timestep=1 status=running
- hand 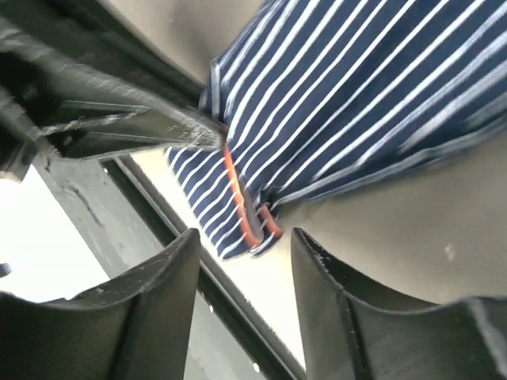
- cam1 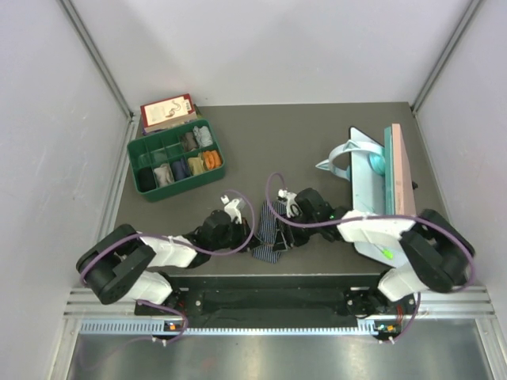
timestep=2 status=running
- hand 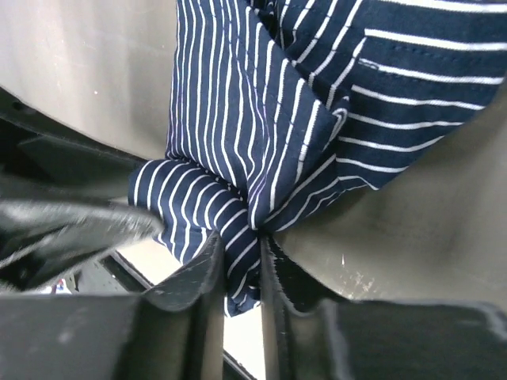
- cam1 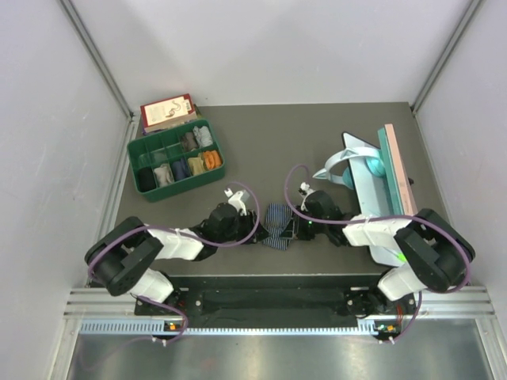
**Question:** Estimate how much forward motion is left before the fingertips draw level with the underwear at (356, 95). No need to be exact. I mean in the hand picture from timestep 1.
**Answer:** 21 mm

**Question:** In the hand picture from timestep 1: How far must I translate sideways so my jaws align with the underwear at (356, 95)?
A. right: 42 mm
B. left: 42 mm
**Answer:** A

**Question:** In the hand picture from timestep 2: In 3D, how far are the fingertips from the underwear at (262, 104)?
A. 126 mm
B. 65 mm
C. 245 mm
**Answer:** B

